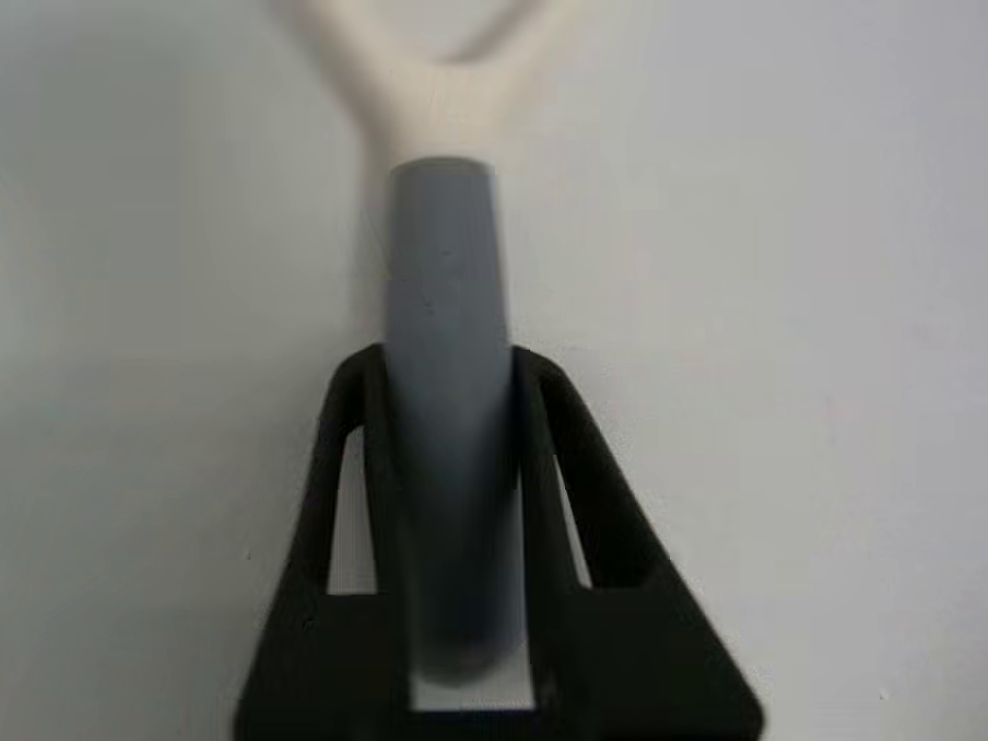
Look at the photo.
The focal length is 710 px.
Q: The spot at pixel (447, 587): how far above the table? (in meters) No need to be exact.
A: 0.02 m
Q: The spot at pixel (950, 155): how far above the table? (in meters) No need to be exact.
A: 0.00 m
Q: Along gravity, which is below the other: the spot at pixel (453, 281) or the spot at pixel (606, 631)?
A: The spot at pixel (453, 281)
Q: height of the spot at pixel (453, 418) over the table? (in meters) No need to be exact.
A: 0.02 m
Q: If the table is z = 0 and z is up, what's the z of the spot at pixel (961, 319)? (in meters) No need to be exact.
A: 0.00 m
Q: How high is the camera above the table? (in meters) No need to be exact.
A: 0.13 m
